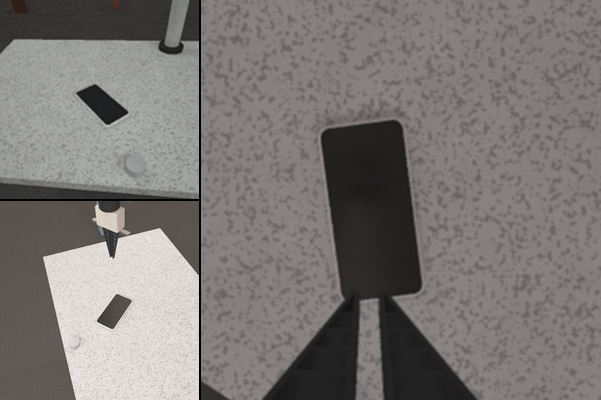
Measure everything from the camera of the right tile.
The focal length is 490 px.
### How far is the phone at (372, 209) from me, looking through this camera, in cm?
42.5

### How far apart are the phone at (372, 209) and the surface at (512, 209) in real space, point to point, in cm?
12.3

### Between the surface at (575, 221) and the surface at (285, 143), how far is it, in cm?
26.3

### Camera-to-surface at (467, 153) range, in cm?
43.5

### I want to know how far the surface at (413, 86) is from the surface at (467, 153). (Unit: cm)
7.5

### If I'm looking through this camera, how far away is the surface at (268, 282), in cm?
43.2

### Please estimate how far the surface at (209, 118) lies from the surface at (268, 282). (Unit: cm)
15.3

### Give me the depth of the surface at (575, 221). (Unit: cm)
44.6

